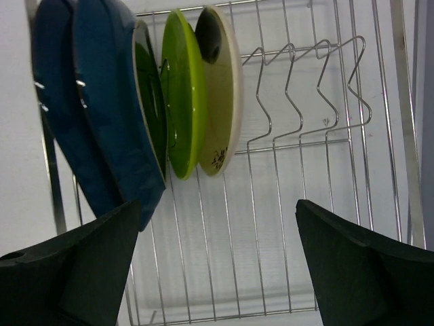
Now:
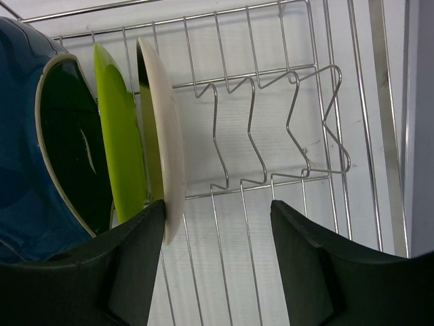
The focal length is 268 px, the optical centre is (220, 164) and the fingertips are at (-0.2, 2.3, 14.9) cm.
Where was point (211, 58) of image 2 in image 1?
[250, 39]
